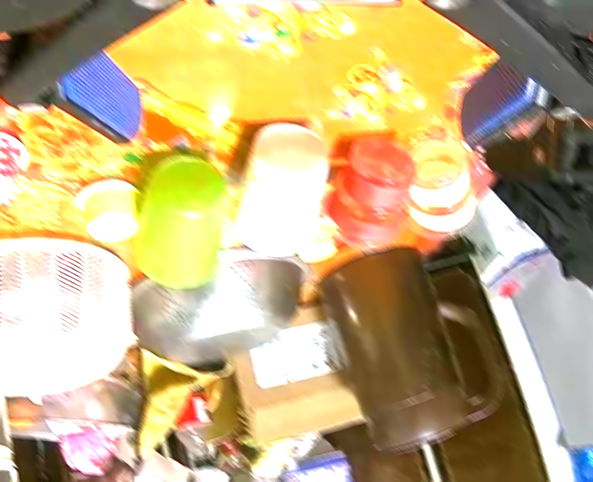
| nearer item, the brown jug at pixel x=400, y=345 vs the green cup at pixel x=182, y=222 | The green cup |
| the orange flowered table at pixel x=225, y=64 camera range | 11 inches |
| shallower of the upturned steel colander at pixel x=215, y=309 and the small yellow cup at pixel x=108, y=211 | The small yellow cup |
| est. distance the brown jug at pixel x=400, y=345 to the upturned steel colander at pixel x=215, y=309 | 10 inches |
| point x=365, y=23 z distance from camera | 11 inches |
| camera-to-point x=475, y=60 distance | 14 inches |
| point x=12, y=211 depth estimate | 14 inches |
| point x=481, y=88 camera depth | 4 inches |
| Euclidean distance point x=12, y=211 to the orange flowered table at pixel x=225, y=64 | 8 inches |
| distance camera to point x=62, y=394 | 25 inches |
